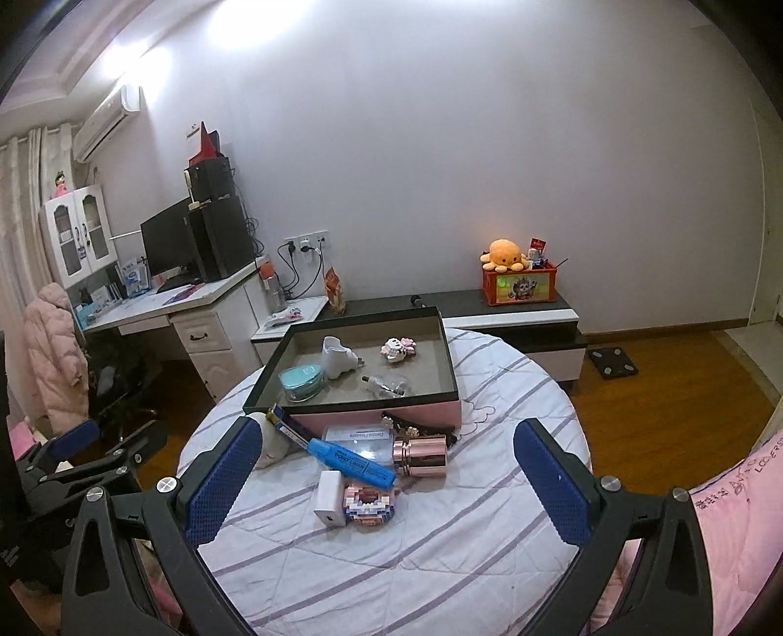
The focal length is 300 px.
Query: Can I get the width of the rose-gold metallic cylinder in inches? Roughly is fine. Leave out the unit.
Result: 2
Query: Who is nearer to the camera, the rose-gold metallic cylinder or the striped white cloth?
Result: striped white cloth
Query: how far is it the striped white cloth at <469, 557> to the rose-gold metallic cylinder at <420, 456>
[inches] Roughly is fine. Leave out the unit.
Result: 5
